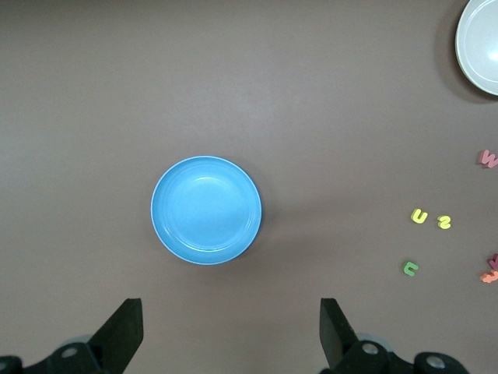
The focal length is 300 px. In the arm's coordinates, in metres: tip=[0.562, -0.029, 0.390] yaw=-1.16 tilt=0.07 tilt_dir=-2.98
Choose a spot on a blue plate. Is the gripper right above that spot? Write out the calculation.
Blue plate: pixel (206, 202)
Where the gripper would land: (249, 192)
Gap right in the picture ≈ -0.079 m
Gap up in the picture ≈ -0.018 m
Picture right, in the arm's axes = (cos(yaw), sin(yaw)) = (cos(-1.16), sin(-1.16)) = (0.399, -0.917)
Picture up, in the arm's axes = (-sin(yaw), cos(yaw)) = (0.917, 0.399)
Move = gap right · picture right + gap up · picture up = -0.079 · (0.399, -0.917) + (-0.018) · (0.917, 0.399) = (-0.048, 0.065) m
Target = tip + move = (0.562, -0.029) + (-0.048, 0.065) = (0.514, 0.036) m
Length of the move = √((-0.048)² + 0.065²) = 0.081 m
Lined up (within 0.02 m)? 0.081 ≥ 0.02, so no
